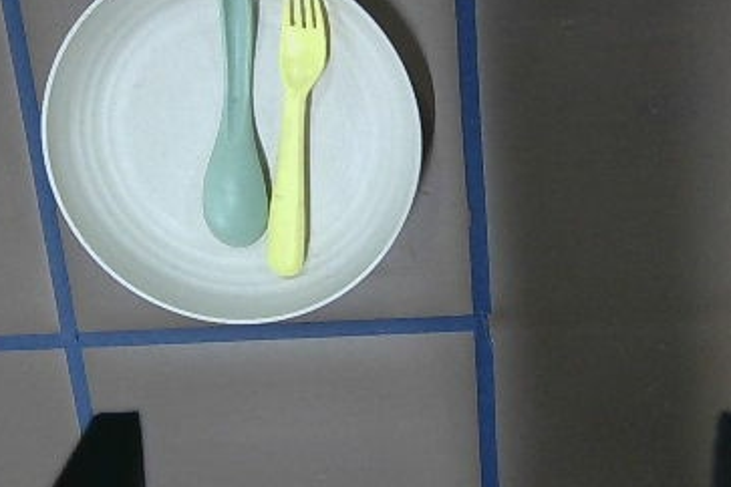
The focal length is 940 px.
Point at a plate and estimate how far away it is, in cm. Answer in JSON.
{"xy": [135, 81], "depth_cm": 50.7}
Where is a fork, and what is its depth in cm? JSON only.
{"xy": [301, 57], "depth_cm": 47.9}
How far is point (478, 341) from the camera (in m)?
0.534
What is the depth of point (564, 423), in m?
0.543
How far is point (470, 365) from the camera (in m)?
0.539
